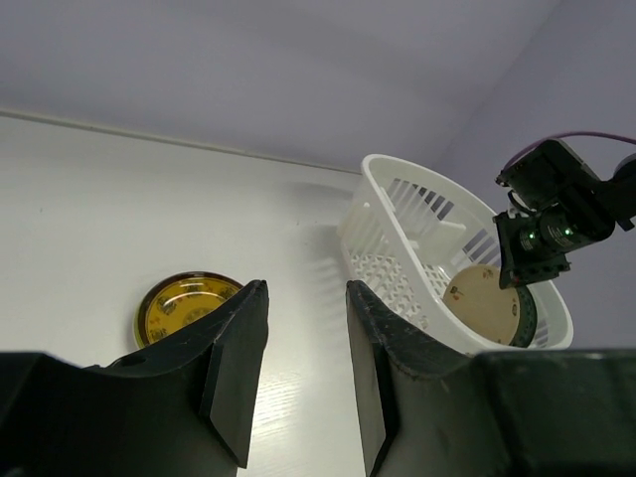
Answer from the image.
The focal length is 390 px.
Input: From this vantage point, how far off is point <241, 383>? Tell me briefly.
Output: Point <241, 383> sits about 4.0 inches away.
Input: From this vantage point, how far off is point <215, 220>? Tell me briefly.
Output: Point <215, 220> sits about 24.0 inches away.
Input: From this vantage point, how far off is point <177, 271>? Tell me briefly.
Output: Point <177, 271> sits about 20.1 inches away.
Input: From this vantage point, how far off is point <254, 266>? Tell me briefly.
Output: Point <254, 266> sits about 22.9 inches away.
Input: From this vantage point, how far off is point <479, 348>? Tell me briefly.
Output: Point <479, 348> sits about 17.6 inches away.
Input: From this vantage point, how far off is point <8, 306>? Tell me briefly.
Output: Point <8, 306> sits about 15.2 inches away.
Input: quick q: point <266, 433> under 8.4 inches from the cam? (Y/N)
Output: N
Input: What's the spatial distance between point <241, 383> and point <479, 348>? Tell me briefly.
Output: roughly 16.1 inches
